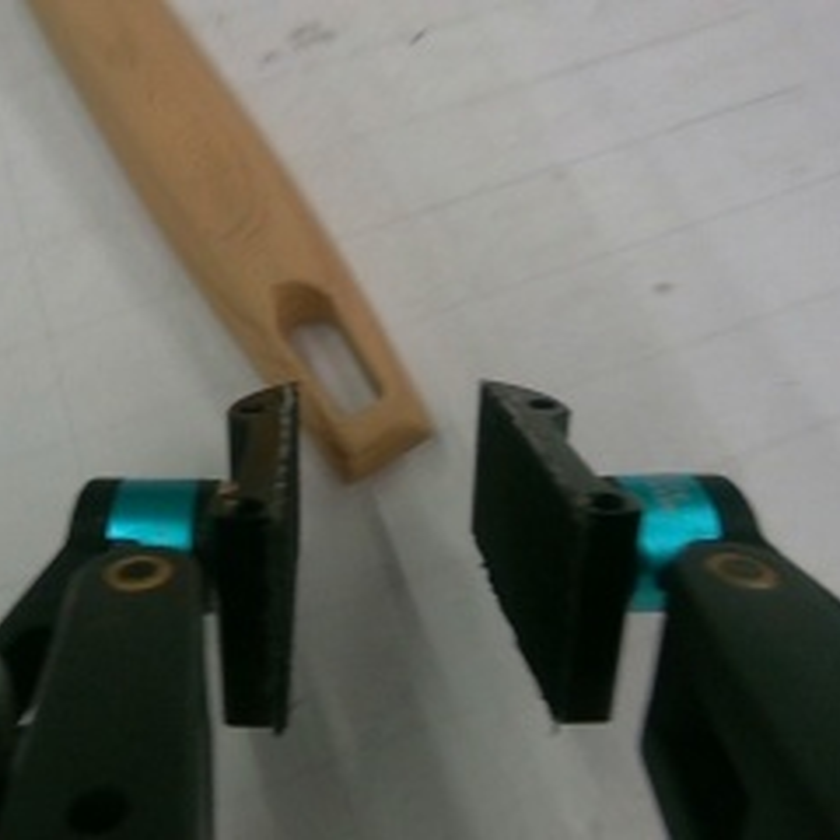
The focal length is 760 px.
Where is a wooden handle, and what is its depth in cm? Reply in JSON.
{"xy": [201, 166], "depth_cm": 12.1}
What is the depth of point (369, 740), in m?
0.105
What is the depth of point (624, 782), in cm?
10.1
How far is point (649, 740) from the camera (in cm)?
7.1
